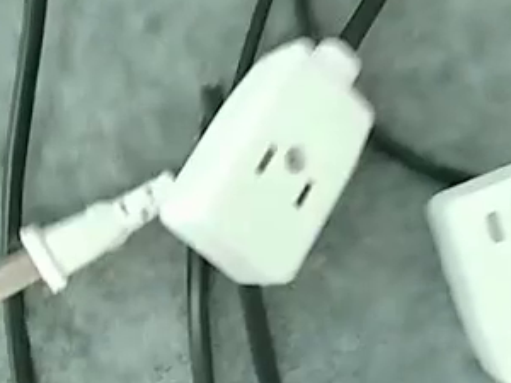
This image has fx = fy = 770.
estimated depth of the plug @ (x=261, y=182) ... 17.1 centimeters.
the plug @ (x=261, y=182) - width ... 3.3 centimeters.
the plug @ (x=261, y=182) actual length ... 5.9 centimeters.
